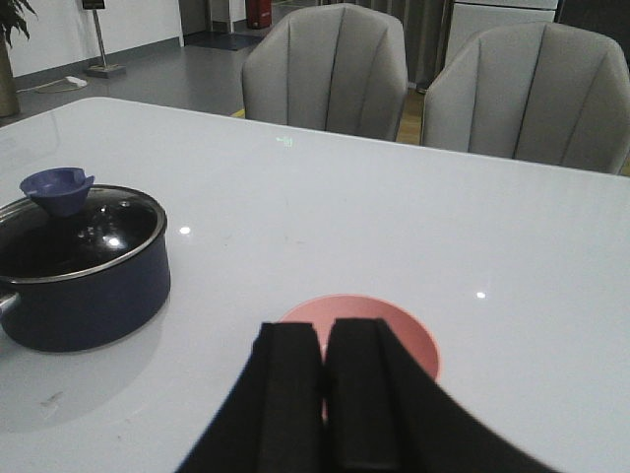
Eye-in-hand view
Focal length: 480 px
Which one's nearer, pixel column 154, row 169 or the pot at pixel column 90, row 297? The pot at pixel column 90, row 297
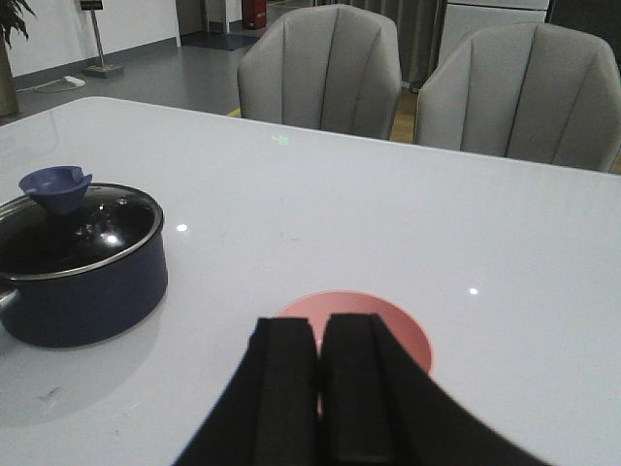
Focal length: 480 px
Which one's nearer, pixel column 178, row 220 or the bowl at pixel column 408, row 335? The bowl at pixel column 408, row 335
